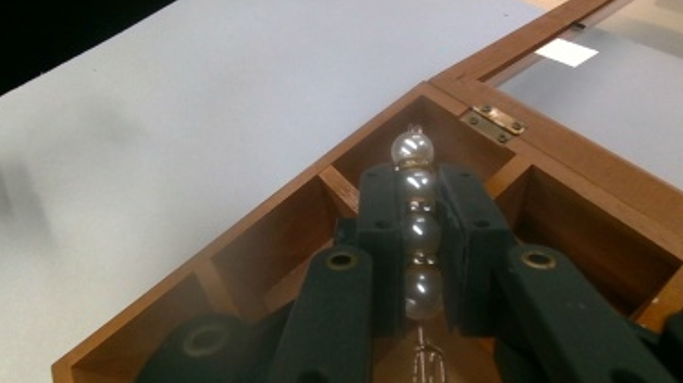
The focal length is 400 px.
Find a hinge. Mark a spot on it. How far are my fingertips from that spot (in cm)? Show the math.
Where the fingertips would meet: pixel (410, 204), depth ≈ 11.2 cm
Hinge: pixel (500, 127), depth ≈ 16.9 cm
Forward = object depth − fingertip depth = 16.9 − 11.2 = 5.7 cm
Right of the fingertips ≈ 4.3 cm
Down from the fingertips ≈ -2.8 cm
Distance = √(forward² + right² + down²) = √(5.7² + 4.3² + (-2.8)²) = 7.7 cm
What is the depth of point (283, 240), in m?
0.18
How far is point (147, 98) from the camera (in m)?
0.33
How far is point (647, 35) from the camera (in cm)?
24.5
